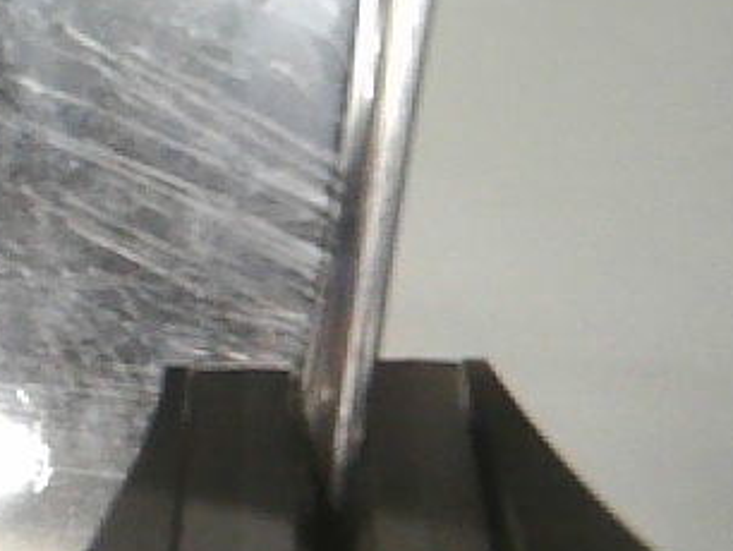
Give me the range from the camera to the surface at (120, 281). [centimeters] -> 16.1cm
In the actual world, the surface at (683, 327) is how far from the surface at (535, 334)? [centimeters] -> 36.7cm
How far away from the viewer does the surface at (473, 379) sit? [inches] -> 4.3in
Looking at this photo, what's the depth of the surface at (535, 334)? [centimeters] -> 153.2cm
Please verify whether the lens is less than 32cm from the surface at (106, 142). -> Yes
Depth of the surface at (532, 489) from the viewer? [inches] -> 3.6in
